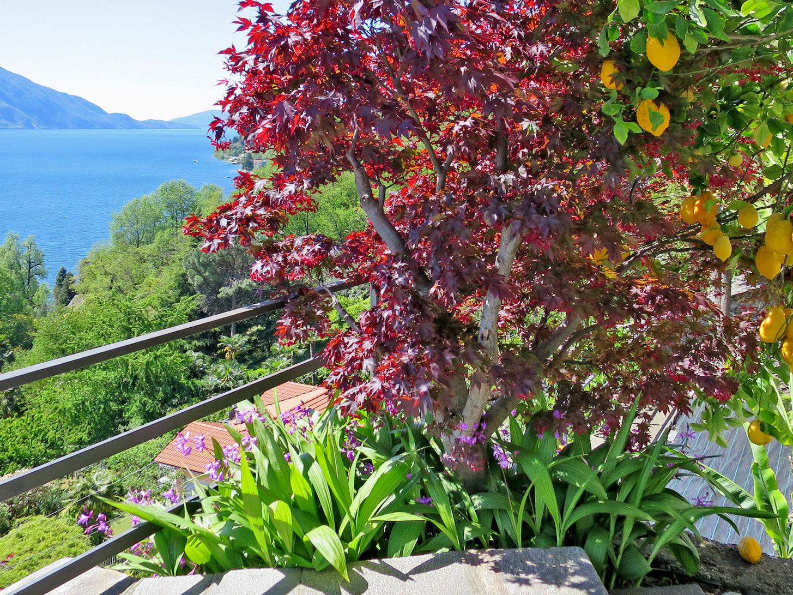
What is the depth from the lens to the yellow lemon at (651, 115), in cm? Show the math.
Edge pixels: (652, 100), (652, 135)
Physical span across the line of sight ≈ 8.9 cm
Span in the image = 135 - 100 = 35 px
Focal length ≈ 640 px
Depth = focal length * physical span / span in the image = 640 * 8.9 / 35 = 162.7 cm
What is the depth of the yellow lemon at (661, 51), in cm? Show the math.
Edge pixels: (668, 32), (668, 70)
Physical span across the line of sight ≈ 9.0 cm
Span in the image = 70 - 32 = 38 px
Depth = focal length * physical span / span in the image = 640 * 9.0 / 38 = 151.6 cm
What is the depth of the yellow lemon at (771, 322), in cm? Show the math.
Edge pixels: (780, 306), (766, 342)
Physical span across the line of sight ≈ 10.4 cm
Span in the image = sqrt((780 - 766)^2 + (342 - 306)^2) = 39 px
Depth = focal length * physical span / span in the image = 640 * 10.4 / 39 = 170.7 cm
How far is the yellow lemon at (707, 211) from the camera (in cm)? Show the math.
Edge pixels: (708, 191), (704, 226)
Physical span across the line of sight ≈ 10.7 cm
Span in the image = sqrt((708 - 704)^2 + (226 - 191)^2) = 35 px
Depth = focal length * physical span / span in the image = 640 * 10.7 / 35 = 195.7 cm
